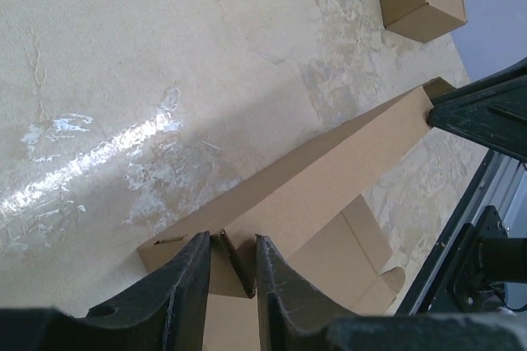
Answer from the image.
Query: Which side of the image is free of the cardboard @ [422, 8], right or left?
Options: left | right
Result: left
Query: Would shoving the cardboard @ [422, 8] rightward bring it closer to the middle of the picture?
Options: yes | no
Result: no
